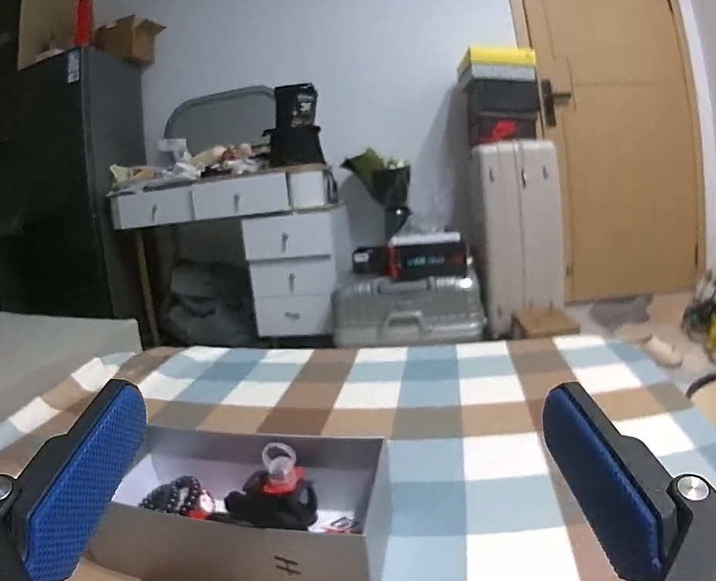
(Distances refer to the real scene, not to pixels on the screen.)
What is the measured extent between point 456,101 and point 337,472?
78.03 inches

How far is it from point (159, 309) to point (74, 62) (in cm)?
121.7

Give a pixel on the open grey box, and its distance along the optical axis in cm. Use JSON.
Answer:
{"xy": [257, 568], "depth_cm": 21.6}

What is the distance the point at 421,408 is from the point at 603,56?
210.7cm

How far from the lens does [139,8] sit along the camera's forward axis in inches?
81.60

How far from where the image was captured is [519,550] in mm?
251

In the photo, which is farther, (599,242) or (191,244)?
(191,244)

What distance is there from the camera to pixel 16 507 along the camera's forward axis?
59 mm

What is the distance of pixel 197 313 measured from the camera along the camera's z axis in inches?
78.05

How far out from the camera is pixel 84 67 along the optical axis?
1.68 m

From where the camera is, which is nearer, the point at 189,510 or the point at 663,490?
the point at 663,490

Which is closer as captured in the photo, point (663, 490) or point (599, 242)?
point (663, 490)

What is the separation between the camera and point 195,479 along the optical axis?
31.2 cm

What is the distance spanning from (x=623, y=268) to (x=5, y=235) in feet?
10.18

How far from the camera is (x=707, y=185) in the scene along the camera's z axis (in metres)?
1.85

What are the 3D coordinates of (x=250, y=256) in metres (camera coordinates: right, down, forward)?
(-0.407, -0.125, 1.783)

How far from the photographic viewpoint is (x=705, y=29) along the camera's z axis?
1598mm

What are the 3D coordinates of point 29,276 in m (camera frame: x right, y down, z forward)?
(-1.644, -0.030, 1.994)
